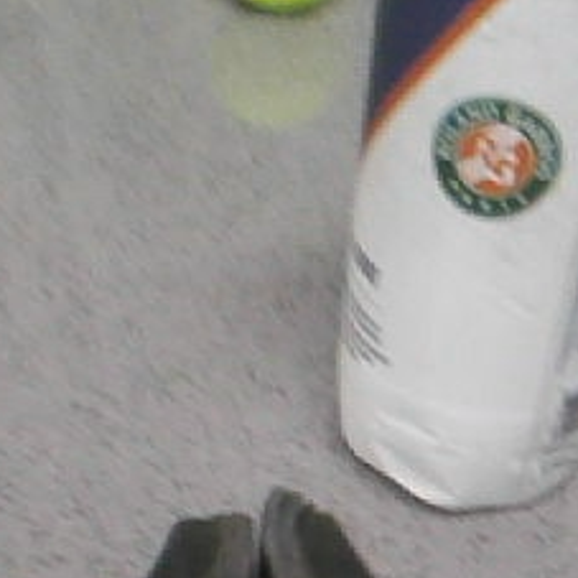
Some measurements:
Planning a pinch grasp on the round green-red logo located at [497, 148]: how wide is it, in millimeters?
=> About 27mm.
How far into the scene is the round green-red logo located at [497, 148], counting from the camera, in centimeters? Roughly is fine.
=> That's 27cm.
